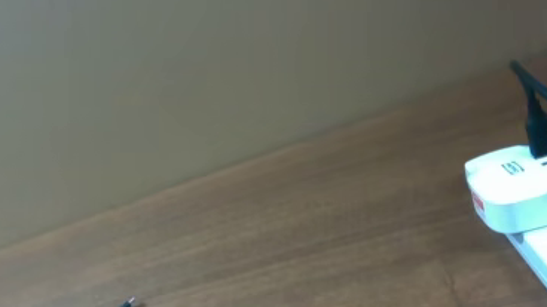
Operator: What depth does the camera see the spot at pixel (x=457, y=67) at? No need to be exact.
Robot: 60 cm
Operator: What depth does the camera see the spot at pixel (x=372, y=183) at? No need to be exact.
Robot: 48 cm
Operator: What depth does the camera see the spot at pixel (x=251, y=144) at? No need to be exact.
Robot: 63 cm
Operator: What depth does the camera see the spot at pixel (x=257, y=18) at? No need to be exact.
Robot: 56 cm
